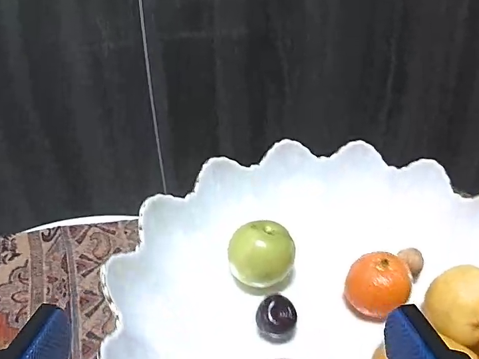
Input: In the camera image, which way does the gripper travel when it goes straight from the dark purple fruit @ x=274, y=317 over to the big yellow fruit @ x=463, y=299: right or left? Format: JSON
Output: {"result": "right"}
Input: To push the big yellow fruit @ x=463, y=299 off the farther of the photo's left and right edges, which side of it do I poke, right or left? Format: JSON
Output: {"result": "right"}
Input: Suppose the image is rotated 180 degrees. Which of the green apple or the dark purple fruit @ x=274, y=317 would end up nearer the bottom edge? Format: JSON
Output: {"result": "the green apple"}
